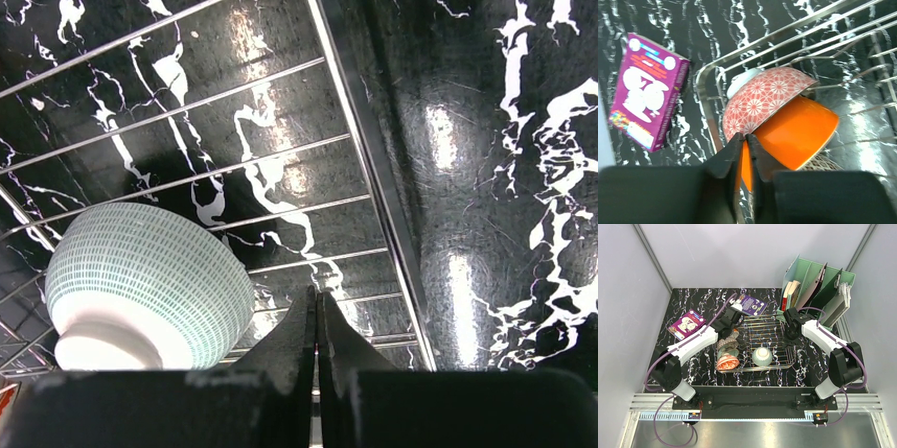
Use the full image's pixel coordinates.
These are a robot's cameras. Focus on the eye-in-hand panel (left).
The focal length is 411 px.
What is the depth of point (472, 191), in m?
0.20
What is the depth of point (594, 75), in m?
0.16
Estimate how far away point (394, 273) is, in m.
0.24
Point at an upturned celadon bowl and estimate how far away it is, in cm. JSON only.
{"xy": [139, 277], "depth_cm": 18.4}
